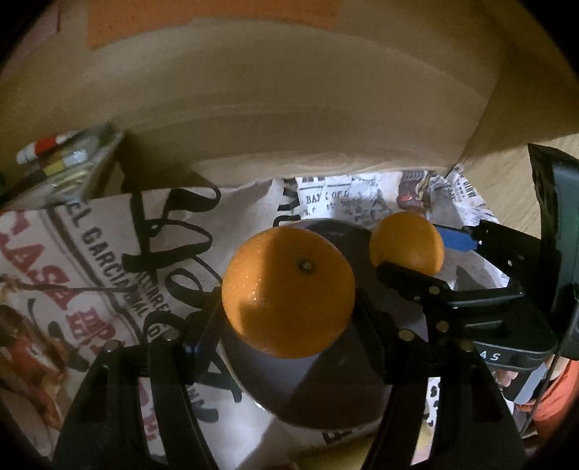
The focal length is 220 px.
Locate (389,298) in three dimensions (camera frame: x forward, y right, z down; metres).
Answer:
(0.185, 0.093, 0.061)

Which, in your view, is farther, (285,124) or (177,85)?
(285,124)

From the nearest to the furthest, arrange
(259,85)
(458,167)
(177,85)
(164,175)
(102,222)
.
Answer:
1. (102,222)
2. (177,85)
3. (259,85)
4. (164,175)
5. (458,167)

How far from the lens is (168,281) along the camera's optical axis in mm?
166

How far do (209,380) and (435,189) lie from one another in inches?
17.35

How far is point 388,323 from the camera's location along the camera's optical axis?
0.08 metres

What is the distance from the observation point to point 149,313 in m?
0.16

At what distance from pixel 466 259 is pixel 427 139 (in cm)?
18.5

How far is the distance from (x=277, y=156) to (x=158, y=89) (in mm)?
138

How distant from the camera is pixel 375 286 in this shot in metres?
0.19

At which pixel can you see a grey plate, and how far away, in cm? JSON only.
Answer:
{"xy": [274, 383], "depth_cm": 13.3}

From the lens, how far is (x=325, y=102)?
0.19 metres

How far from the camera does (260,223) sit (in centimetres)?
22.1

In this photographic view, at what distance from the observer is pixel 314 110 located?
0.630 feet

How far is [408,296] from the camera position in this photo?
0.12 meters

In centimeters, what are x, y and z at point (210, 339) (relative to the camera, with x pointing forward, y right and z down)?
(8.1, -3.3, 4.4)

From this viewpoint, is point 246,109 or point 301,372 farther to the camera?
point 246,109

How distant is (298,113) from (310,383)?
0.760 ft
